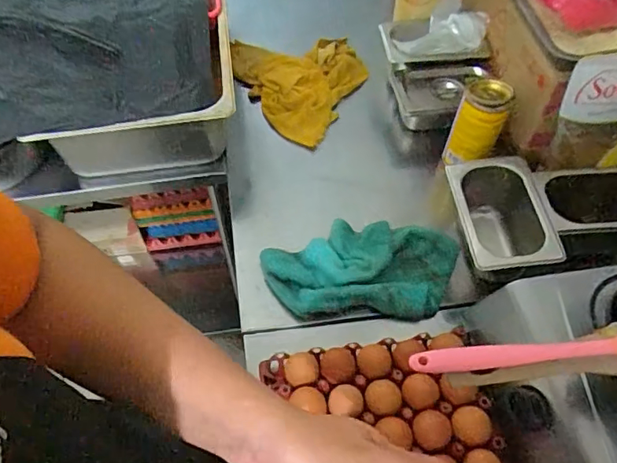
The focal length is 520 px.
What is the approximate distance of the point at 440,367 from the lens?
0.450m

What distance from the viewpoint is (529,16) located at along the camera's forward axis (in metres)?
0.843

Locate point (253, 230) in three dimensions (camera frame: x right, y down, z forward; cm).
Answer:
(-9.4, -0.2, 86.8)

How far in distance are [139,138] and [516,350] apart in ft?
2.055

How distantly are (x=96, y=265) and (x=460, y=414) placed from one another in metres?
0.439

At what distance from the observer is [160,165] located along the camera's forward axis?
2.844ft

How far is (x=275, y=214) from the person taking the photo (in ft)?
2.852

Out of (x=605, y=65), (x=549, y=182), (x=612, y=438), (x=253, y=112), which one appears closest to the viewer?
(x=612, y=438)

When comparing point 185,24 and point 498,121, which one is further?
point 185,24

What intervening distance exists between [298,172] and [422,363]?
1.579 feet

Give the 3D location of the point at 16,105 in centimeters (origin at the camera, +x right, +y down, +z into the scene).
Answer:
(-45.3, -19.4, 78.3)

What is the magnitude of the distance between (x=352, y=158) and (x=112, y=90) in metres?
0.410

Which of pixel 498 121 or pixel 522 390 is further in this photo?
pixel 498 121

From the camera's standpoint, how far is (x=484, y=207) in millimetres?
817

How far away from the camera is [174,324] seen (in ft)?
1.337

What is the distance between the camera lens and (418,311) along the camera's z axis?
2.385 feet

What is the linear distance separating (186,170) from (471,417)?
577 millimetres

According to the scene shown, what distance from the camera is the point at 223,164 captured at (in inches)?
35.20

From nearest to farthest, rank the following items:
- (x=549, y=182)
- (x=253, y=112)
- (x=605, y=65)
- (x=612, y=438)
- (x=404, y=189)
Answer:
(x=612, y=438) → (x=605, y=65) → (x=549, y=182) → (x=404, y=189) → (x=253, y=112)

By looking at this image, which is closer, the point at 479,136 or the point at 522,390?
the point at 522,390

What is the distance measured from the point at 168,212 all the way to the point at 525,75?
0.984 m

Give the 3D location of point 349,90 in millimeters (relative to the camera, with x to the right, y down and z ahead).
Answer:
(71, -255, 952)

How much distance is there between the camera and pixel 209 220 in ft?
5.023
